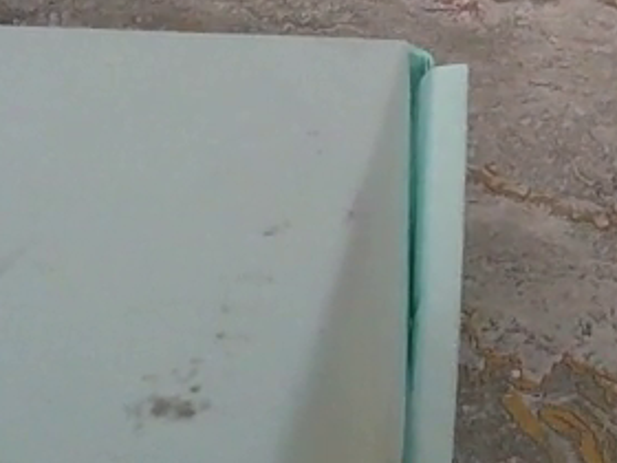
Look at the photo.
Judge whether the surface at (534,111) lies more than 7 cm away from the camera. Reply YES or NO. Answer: YES
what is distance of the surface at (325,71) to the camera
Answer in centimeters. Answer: roughly 12.4 cm
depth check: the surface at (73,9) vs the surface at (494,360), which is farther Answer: the surface at (73,9)
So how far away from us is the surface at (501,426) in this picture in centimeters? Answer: roughly 15.2 cm
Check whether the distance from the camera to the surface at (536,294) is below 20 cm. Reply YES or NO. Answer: YES
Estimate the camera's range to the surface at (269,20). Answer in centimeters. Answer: roughly 19.3 cm
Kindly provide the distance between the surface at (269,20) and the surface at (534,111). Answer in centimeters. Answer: roughly 6.2 cm
